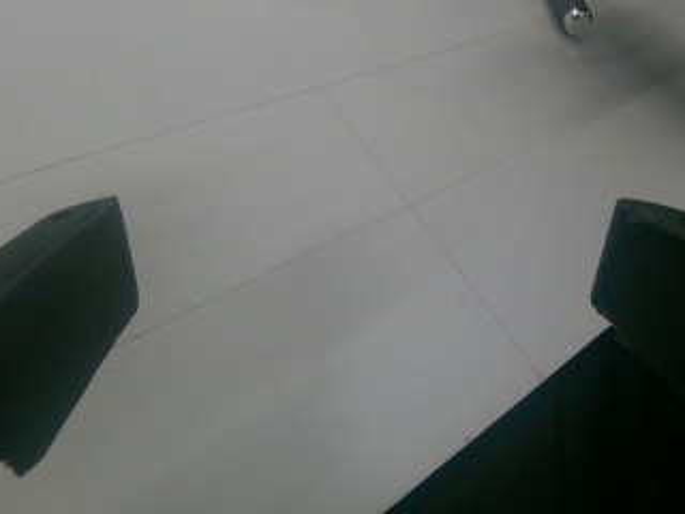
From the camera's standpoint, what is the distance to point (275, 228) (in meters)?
0.22

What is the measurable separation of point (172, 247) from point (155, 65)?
116mm

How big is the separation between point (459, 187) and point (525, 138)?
0.232 feet

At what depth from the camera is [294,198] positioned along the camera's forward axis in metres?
0.23

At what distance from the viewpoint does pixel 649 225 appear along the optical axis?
75 millimetres

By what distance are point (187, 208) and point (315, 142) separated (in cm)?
8.0

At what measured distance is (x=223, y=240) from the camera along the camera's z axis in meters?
0.21

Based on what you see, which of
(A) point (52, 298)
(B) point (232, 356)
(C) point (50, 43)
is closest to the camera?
(A) point (52, 298)

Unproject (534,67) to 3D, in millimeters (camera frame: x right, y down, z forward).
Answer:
(138, -137, 337)

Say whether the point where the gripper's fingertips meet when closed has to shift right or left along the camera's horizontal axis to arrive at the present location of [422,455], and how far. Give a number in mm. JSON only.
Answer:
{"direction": "right", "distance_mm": 30}

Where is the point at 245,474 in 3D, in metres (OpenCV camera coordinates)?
(-0.036, 0.080, 0.171)

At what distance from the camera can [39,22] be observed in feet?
0.81

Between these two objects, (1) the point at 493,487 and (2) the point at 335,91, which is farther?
(2) the point at 335,91

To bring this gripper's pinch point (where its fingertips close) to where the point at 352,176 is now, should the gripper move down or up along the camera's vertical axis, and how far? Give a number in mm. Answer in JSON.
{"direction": "up", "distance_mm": 38}

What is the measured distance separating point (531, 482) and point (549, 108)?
240 millimetres

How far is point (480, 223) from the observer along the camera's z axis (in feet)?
0.84

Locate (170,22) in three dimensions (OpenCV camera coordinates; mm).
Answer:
(-102, -139, 273)

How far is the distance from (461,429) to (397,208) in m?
0.11

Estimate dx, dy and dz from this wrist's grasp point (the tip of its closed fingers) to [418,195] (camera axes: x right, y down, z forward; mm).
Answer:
(38, -29, 147)

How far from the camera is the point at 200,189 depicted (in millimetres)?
224

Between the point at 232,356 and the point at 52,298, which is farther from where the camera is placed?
the point at 232,356

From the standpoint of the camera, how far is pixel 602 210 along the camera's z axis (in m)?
0.28

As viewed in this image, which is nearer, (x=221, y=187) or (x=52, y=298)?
(x=52, y=298)

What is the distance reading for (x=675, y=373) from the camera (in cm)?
7.2

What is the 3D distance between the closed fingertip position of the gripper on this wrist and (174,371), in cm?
11.3

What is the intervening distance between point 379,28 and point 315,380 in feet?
0.80

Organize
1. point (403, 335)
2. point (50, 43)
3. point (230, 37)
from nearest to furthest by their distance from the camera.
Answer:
point (403, 335), point (50, 43), point (230, 37)
